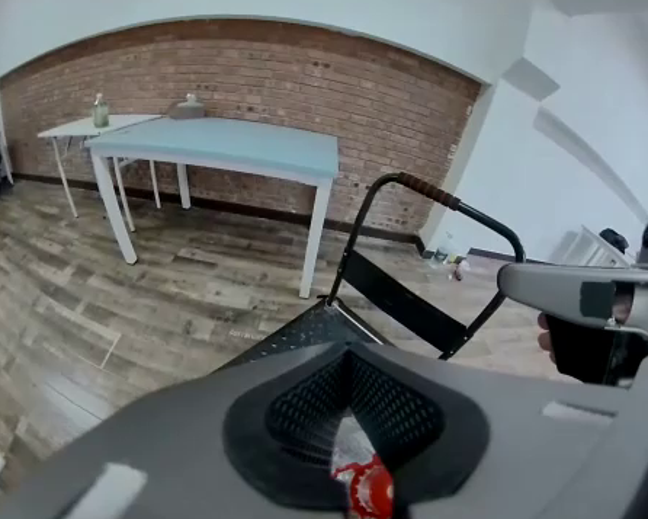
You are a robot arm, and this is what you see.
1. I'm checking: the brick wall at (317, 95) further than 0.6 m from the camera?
yes
